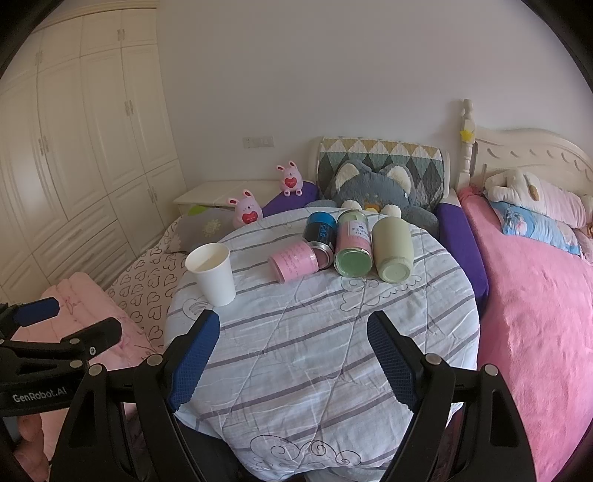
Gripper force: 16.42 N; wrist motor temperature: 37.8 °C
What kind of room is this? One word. Bedroom
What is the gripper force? 16.42 N
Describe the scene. A bedroom is seen with a round surface in the middle, draped in a striped cloth and holding a white cup and several containers. A bed with pink covers stands on the right, and tall white cabinets line the left wall. Plush toys and two pink rabbit figures sit toward the back, and black gripper jaws reach in from the bottom.
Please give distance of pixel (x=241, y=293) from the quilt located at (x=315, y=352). 169 millimeters
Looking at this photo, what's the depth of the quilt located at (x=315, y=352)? 282 millimeters
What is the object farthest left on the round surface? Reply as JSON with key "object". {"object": "white paper cup"}
